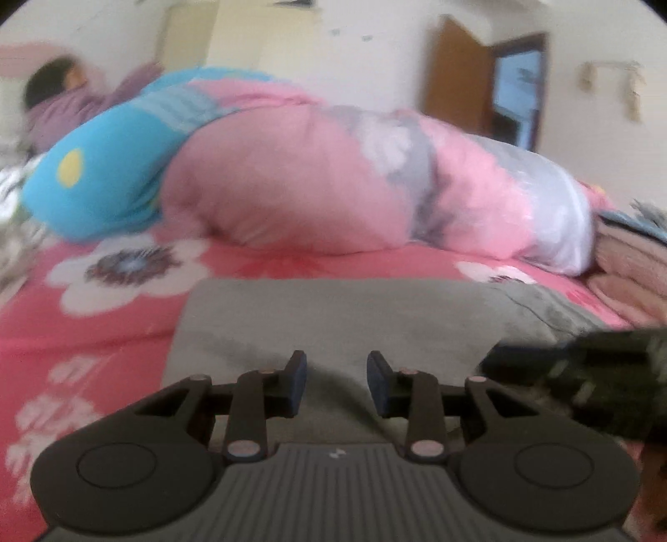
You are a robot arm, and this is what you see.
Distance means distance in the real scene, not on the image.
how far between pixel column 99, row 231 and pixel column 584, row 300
About 89.8 cm

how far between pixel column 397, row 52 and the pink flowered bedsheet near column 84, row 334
About 277.1 cm

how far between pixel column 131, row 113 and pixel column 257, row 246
About 29.7 cm

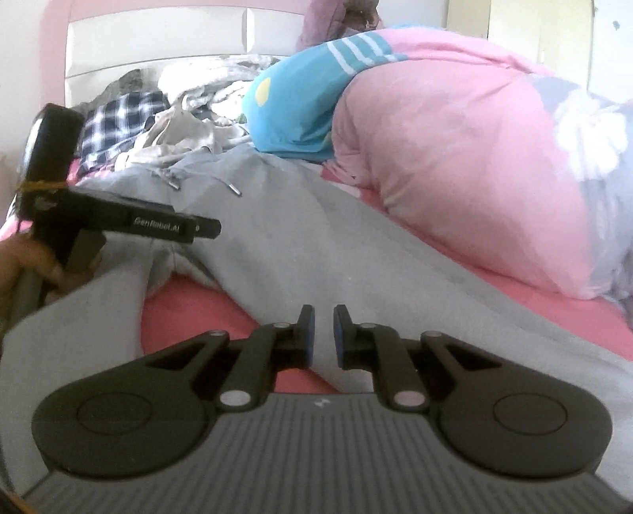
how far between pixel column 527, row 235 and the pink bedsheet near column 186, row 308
About 32.1 cm

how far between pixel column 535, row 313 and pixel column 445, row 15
About 221.1 cm

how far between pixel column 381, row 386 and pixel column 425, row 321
About 19.8 cm

